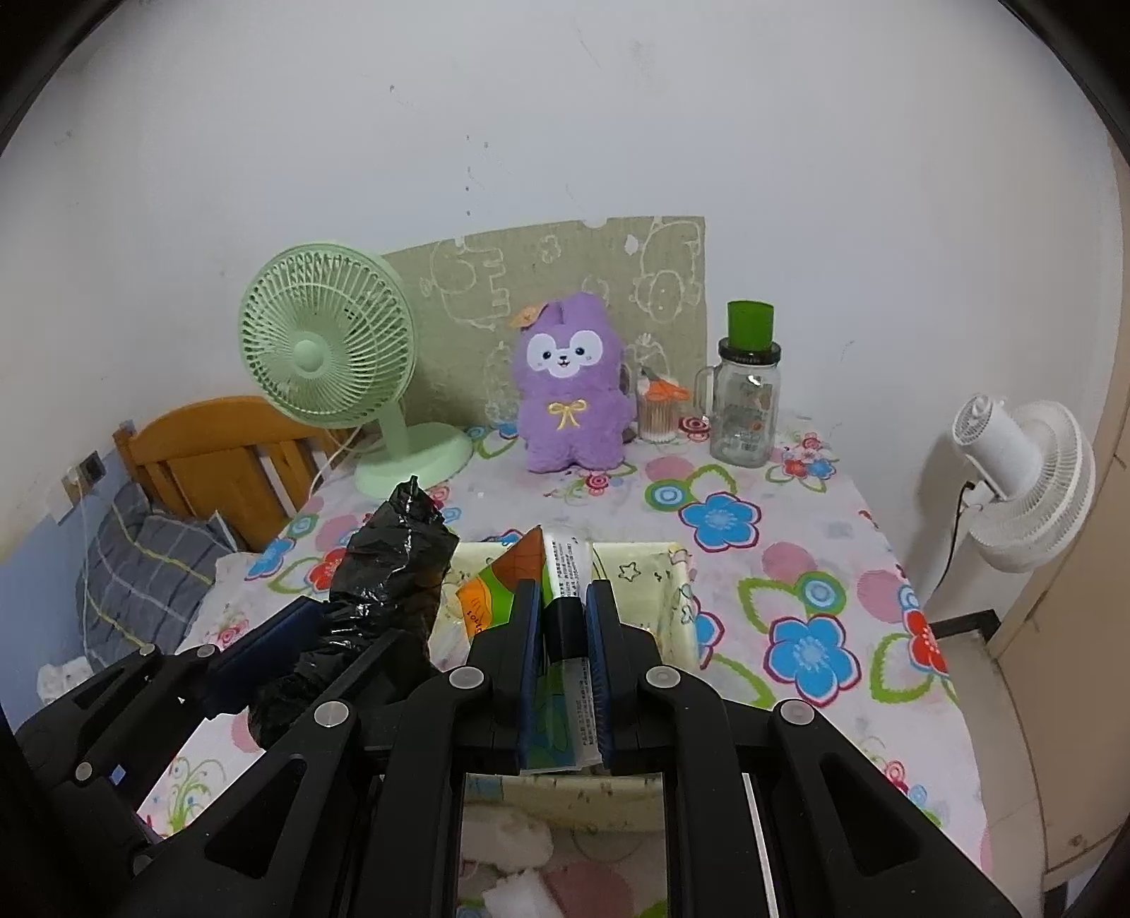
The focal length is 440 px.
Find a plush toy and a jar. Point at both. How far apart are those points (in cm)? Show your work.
Plush toy: pixel (569, 389), depth ≈ 49.1 cm
Jar: pixel (746, 403), depth ≈ 44.6 cm
Difference in the image plane ≈ 19.6 cm
Depth difference = 49.1 − 44.6 = 4.5 cm
Distance = √(difference in the image plane² + depth difference²) = √(19.6² + 4.5²) = 20.1 cm
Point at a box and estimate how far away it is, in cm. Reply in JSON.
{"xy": [679, 601], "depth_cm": 22.5}
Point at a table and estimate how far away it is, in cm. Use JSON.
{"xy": [834, 565], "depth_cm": 33.9}
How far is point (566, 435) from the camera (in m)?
0.498
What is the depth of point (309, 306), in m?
0.353
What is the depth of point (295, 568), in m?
0.428
